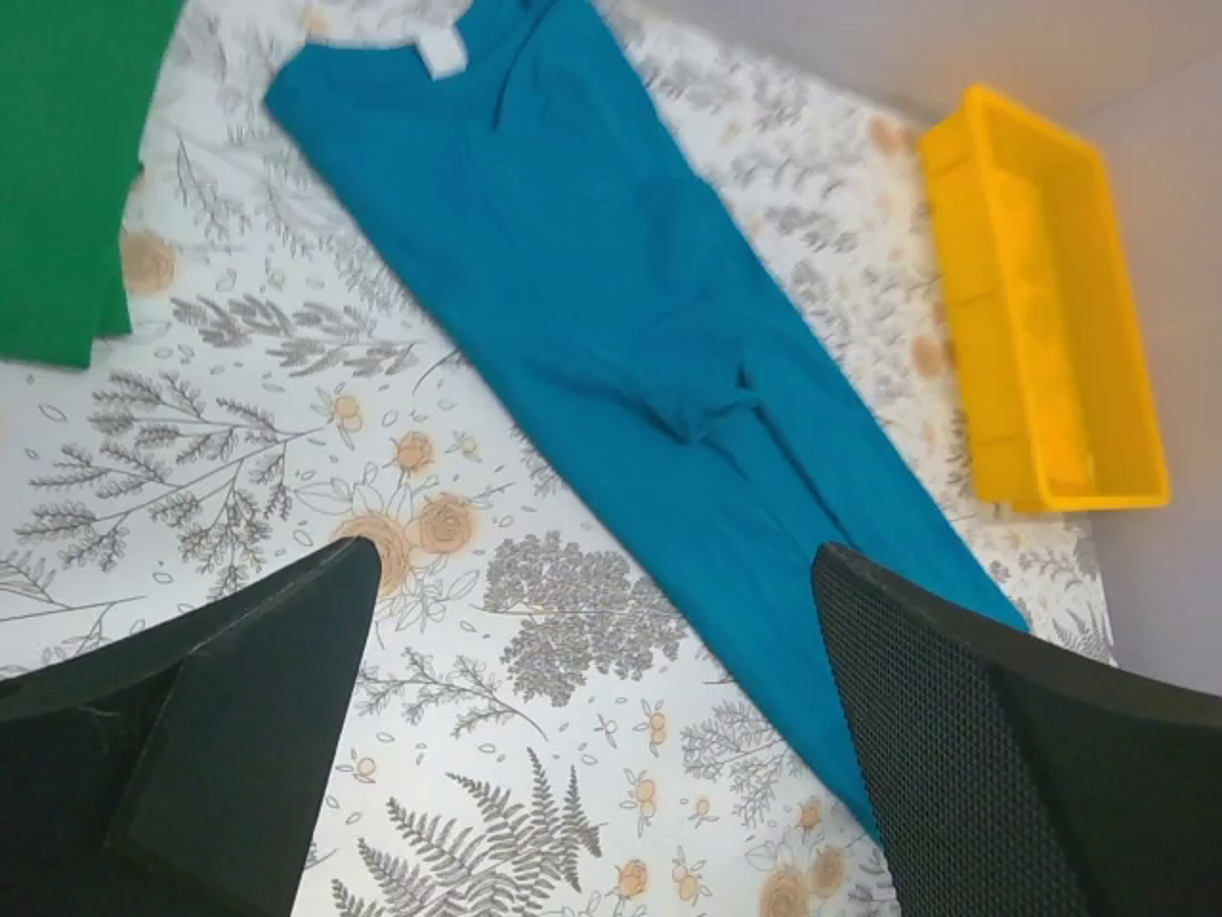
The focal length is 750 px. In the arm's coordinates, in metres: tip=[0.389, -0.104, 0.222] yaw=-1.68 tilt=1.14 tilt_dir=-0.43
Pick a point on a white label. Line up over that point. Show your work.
White label: at (443, 52)
Spot straight below the gripper: (308, 573)
Offset right in the image ≈ 0.057 m
Offset up in the image ≈ 0.292 m
Image right, in the arm's axes = (cos(yaw), sin(yaw)) = (cos(-1.68), sin(-1.68)) = (-0.109, -0.994)
Image up, in the arm's axes = (-sin(yaw), cos(yaw)) = (0.994, -0.109)
Move = offset right * image right + offset up * image up = 0.057 * (-0.109, -0.994) + 0.292 * (0.994, -0.109) = (0.284, -0.088) m
Target = tip + move = (0.389, -0.104) + (0.284, -0.088) = (0.673, -0.192) m
Distance to move = sqrt(0.284^2 + (-0.088)^2) = 0.297 m
Lined up to begin with (within 0.02 m)? 0.297 >= 0.02, so no
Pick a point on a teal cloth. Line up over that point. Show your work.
Teal cloth: at (524, 190)
Spot straight below the gripper: (308, 573)
Offset right in the image ≈ 0.105 m
Offset up in the image ≈ 0.219 m
Image right, in the arm's axes = (cos(yaw), sin(yaw)) = (cos(-1.68), sin(-1.68)) = (-0.109, -0.994)
Image up, in the arm's axes = (-sin(yaw), cos(yaw)) = (0.994, -0.109)
Move = offset right * image right + offset up * image up = 0.105 * (-0.109, -0.994) + 0.219 * (0.994, -0.109) = (0.206, -0.128) m
Target = tip + move = (0.389, -0.104) + (0.206, -0.128) = (0.595, -0.232) m
Distance to move = sqrt(0.206^2 + (-0.128)^2) = 0.243 m
Lined up to begin with (within 0.02 m)? 0.243 >= 0.02, so no
